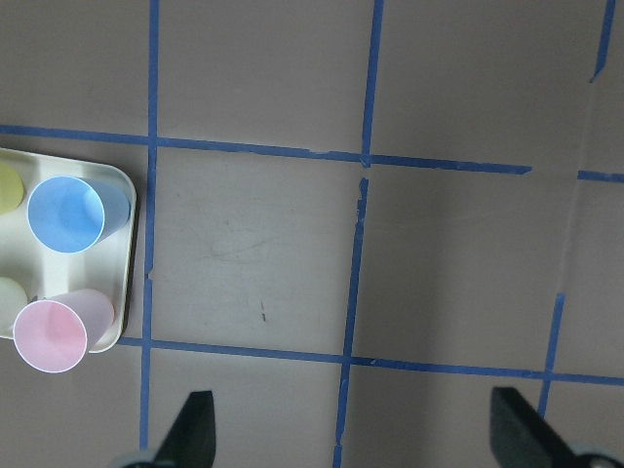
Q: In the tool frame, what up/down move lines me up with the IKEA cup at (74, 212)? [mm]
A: 48 millimeters up
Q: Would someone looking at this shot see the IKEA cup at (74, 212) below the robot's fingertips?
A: no
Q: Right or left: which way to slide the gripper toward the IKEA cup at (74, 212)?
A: left
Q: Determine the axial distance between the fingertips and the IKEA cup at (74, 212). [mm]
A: 343 millimeters
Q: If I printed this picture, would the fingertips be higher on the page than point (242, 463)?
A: yes
